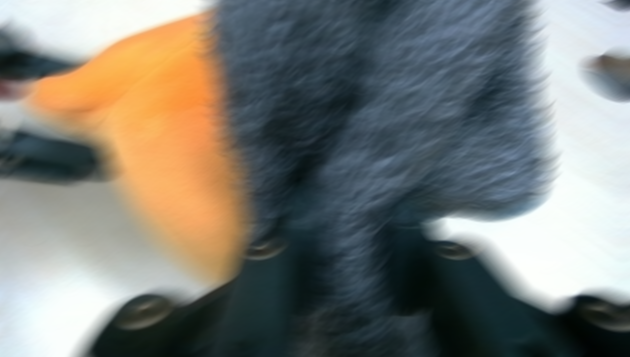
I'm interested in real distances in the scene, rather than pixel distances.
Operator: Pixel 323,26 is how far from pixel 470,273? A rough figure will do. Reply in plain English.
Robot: Best guess: 6 cm.
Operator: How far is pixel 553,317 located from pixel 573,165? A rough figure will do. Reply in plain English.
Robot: Approximately 22 cm.
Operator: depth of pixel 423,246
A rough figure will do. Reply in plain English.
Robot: Looks like 7 cm.
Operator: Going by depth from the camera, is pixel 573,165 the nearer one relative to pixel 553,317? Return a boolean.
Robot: false
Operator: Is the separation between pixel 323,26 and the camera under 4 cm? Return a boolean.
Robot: false
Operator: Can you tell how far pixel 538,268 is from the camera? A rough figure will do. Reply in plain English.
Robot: Estimated at 19 cm.
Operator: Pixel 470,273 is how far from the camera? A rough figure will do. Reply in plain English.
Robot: 6 cm or so.
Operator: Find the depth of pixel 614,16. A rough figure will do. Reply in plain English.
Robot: The depth is 29 cm.
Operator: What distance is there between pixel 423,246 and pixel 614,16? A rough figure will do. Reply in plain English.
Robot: About 37 cm, straight-line.
